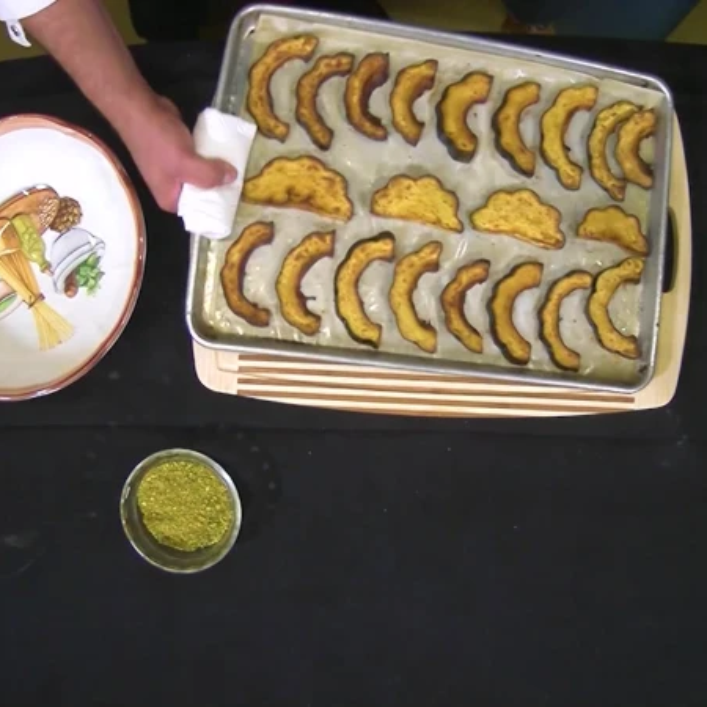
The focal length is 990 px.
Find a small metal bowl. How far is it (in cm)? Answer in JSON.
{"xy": [157, 547], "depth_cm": 100.4}
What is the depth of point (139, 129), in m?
0.978
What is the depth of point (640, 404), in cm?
107.5
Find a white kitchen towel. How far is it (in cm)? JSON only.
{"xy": [220, 198], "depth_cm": 100.8}
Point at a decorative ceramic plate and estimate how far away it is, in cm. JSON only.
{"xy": [21, 256], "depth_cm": 104.8}
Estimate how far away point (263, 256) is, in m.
1.050
